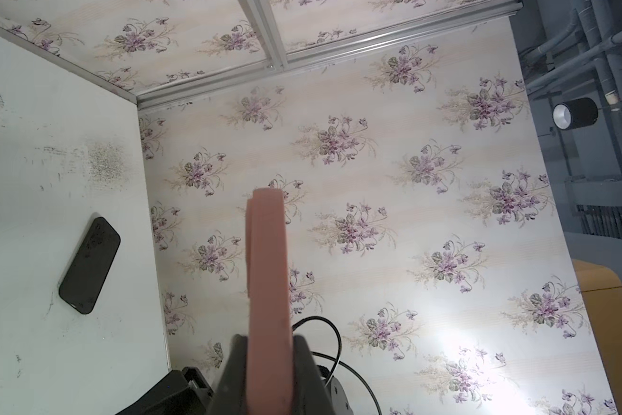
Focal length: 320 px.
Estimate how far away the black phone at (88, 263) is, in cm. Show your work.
Physical size: about 6.9 cm
Opposite edges: (74, 256), (108, 273)
Apparent size = sqrt((108 - 74)^2 + (273 - 256)^2) = 38 px
Depth = focal length * physical size / apparent size = 320 * 6.9 / 38 = 58.1 cm
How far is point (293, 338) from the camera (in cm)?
8.9
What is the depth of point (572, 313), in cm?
70.4
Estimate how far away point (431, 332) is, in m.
0.751
